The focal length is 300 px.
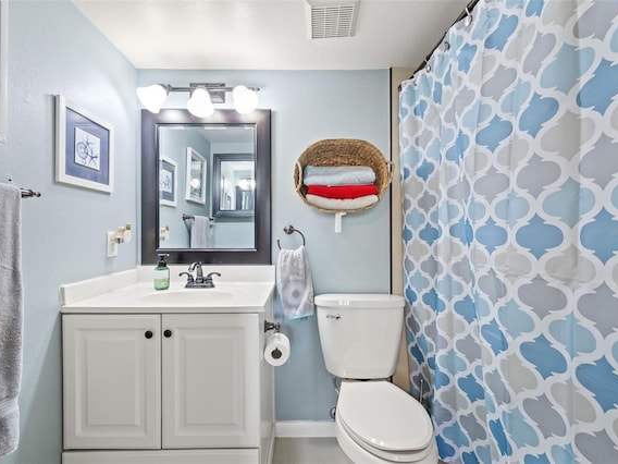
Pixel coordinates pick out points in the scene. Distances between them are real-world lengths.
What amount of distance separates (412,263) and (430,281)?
148 millimetres

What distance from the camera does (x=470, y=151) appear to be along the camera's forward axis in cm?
111

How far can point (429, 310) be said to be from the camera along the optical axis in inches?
59.7

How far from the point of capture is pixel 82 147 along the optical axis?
1242 mm

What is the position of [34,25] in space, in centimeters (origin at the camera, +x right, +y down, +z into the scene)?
(-95, -72, 102)

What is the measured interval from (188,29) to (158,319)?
1316 mm

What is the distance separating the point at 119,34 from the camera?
1426 millimetres

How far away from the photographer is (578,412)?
28.9 inches

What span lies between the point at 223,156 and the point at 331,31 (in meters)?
0.85

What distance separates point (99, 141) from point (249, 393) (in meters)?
1.29

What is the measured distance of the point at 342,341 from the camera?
157cm

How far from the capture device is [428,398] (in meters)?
1.59

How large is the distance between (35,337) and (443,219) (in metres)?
1.63

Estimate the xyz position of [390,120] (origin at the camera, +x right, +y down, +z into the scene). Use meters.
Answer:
(0.47, -0.65, 1.78)

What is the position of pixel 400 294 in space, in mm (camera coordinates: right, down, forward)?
(533, 365, 1773)

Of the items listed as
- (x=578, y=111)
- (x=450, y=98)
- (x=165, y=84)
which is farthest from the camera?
(x=165, y=84)

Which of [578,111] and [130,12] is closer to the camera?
[578,111]

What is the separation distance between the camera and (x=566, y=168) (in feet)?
2.55

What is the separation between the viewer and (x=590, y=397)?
0.71m

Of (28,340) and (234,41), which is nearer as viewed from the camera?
(28,340)

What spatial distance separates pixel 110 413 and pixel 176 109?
60.3 inches

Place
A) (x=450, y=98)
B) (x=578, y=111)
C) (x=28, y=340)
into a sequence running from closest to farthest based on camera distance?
(x=578, y=111)
(x=28, y=340)
(x=450, y=98)

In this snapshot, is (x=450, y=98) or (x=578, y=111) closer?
(x=578, y=111)
